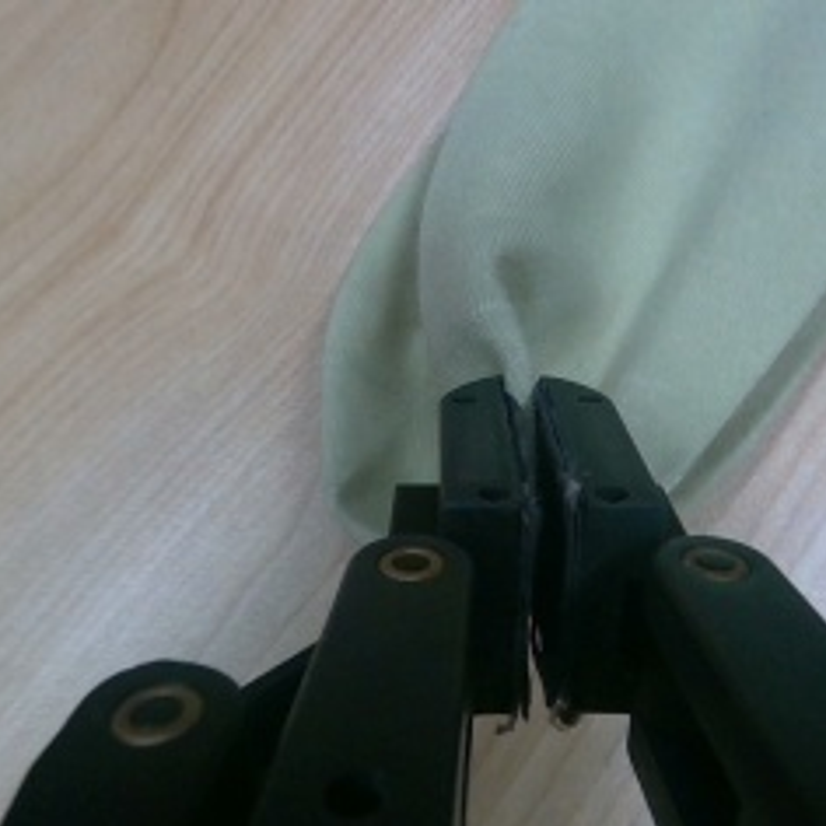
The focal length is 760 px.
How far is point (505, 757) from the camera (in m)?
0.122
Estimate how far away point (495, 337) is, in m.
0.112
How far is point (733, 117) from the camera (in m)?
0.131
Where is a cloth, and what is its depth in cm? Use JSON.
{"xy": [624, 239], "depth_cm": 12.5}
